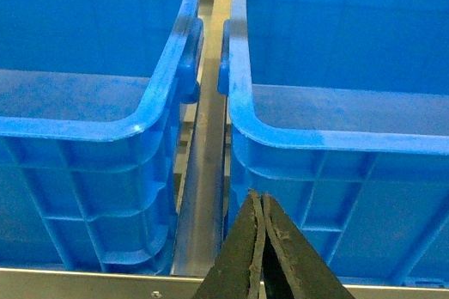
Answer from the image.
side offset from the gripper to the blue box at pixel <318, 57>: Right by 114 mm.
fingers to the blue box at pixel <318, 57> forward along the gripper's pointing direction: 398 mm.
